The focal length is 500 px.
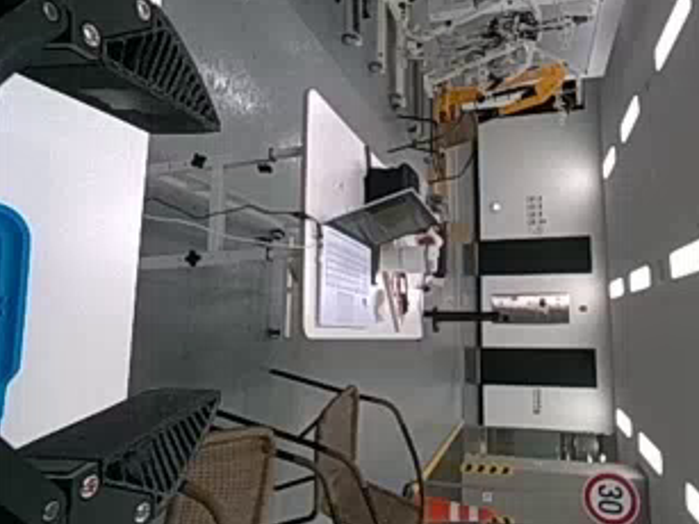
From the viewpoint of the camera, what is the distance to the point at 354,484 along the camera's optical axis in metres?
1.914

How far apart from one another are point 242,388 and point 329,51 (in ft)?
7.035

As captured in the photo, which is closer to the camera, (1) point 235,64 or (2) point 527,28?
(1) point 235,64

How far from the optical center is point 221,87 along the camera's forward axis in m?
2.084

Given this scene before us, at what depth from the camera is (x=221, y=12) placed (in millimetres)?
2085

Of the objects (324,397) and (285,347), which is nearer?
(285,347)

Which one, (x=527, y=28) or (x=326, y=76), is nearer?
(x=326, y=76)

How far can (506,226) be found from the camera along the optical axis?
29.674 ft

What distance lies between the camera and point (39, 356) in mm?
473

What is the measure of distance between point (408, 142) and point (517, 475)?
5215 mm

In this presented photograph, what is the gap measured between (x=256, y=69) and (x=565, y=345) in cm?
828.3

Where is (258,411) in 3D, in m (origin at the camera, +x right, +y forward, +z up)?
(-0.399, 2.249, -0.664)

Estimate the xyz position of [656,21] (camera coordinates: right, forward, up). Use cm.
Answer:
(353.4, 531.9, 277.1)

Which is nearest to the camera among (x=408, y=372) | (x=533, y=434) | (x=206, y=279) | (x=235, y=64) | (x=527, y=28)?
(x=206, y=279)

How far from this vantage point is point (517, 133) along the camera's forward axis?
356.73 inches

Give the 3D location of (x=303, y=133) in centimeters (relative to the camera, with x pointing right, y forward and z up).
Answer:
(-10.4, 117.2, 30.2)

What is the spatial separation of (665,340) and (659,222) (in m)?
1.405

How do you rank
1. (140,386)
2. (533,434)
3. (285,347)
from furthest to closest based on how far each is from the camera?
1. (533,434)
2. (285,347)
3. (140,386)

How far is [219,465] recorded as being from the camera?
1.279 metres

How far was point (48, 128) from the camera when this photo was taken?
487 millimetres

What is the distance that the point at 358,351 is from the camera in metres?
3.536

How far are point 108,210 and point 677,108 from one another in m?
5.776

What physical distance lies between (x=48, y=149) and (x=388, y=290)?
1.284 m
